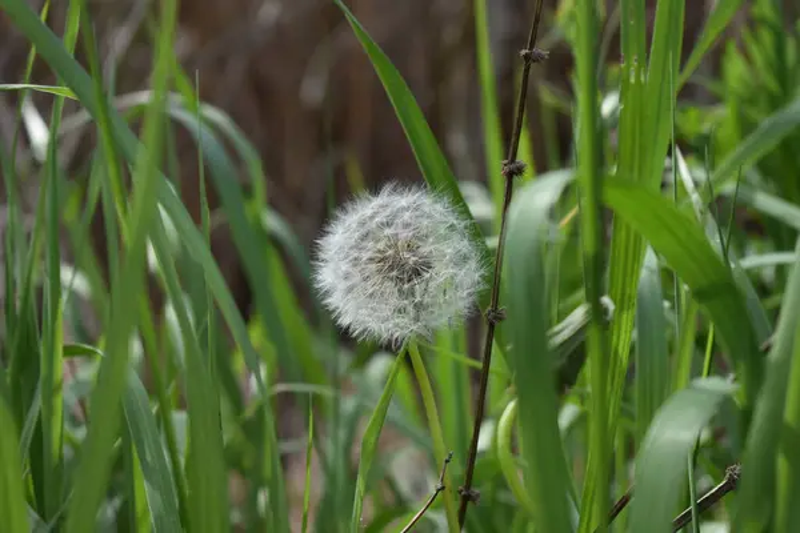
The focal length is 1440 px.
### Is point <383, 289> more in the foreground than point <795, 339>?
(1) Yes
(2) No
2

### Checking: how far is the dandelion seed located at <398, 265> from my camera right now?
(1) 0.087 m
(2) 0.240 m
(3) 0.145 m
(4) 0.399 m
4

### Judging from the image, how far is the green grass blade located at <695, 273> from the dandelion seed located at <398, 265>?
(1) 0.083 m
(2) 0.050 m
1

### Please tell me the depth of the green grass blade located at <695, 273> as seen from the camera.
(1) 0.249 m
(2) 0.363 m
2

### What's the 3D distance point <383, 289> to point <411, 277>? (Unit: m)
0.009 m

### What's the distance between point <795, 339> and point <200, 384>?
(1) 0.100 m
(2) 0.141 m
2

